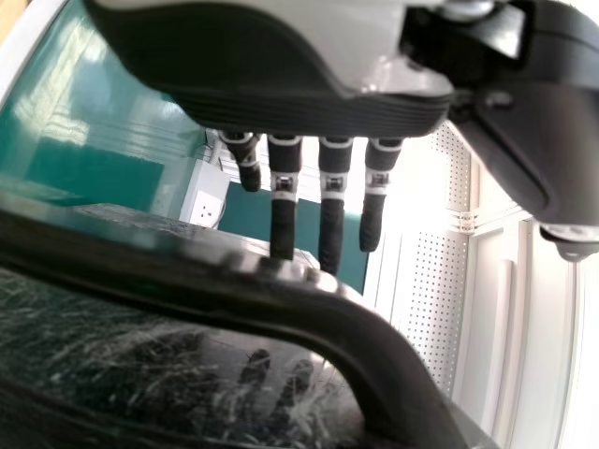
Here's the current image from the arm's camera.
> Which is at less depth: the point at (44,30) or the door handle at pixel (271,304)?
The door handle at pixel (271,304) is nearer.
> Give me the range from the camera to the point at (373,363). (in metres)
Estimated at 0.047 metres.
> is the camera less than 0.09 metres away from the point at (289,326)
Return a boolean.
True
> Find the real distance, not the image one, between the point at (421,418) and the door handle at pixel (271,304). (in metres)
Estimated: 0.029 metres.
